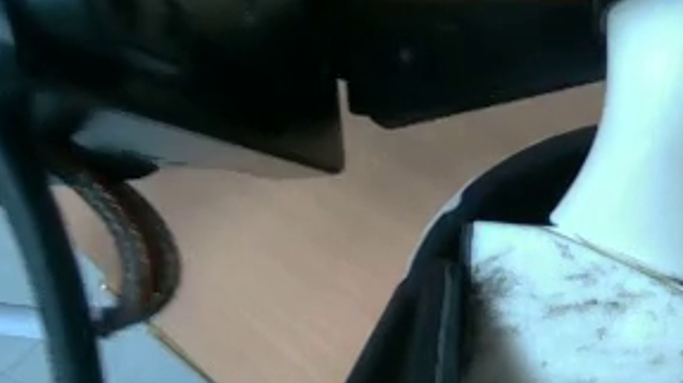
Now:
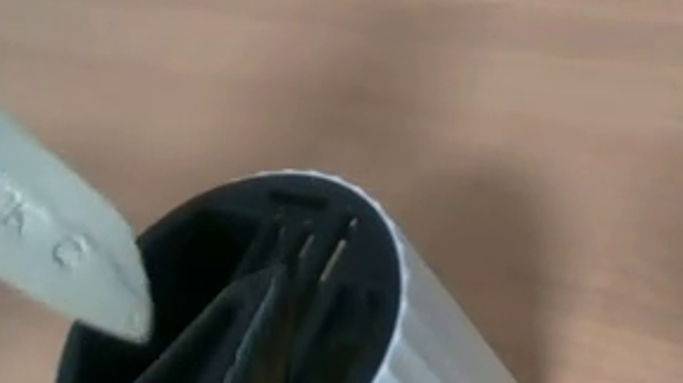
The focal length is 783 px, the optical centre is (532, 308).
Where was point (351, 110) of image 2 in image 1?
hidden
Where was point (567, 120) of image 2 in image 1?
out of view
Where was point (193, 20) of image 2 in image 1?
out of view
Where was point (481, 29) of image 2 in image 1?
out of view
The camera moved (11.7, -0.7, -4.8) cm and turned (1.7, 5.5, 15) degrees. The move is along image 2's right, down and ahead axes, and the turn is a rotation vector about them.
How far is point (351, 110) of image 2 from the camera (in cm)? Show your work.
In image 1: hidden, so can't triangulate
Estimated depth ≈ 60.9 cm
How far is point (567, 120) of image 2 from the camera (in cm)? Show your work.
In image 1: out of view, so can't triangulate
Estimated depth ≈ 54.8 cm
